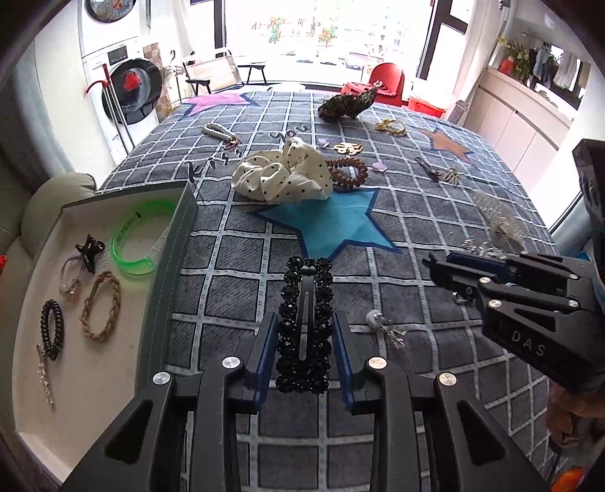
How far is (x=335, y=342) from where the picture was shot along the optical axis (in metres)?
0.104

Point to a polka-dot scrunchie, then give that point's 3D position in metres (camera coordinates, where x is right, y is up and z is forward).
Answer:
[282, 176], at (-0.019, 0.069, 0.186)

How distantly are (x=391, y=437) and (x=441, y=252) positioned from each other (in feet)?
0.644

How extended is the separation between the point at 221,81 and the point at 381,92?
1.090m

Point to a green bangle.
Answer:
(136, 242)

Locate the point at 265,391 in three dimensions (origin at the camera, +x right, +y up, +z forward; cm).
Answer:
(-1.5, -5.0, 7.7)

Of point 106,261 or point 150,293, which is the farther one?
point 106,261

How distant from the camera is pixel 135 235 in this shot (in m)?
0.182

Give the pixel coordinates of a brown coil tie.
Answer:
(348,172)

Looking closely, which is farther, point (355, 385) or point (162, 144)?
point (162, 144)

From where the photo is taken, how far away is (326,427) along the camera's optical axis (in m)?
0.119

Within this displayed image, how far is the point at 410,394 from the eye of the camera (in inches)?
2.40

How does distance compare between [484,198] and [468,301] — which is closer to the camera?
[468,301]

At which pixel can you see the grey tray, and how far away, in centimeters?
[174, 273], 15.9 centimeters

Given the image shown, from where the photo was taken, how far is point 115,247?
162mm

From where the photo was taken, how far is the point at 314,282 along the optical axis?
0.452 ft

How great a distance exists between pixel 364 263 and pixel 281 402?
122mm

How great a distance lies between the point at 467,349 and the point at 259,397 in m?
0.170

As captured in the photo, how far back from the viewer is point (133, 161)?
0.861ft

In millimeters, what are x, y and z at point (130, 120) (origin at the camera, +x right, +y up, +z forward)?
(-1223, 969, 1077)

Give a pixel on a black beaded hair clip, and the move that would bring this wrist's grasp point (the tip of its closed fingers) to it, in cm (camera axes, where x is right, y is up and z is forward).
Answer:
[305,303], offset (0.1, 1.0, 0.1)

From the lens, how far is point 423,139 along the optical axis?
340 mm

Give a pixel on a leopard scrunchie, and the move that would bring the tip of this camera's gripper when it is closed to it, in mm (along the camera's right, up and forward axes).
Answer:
(346, 104), offset (67, 283, 182)
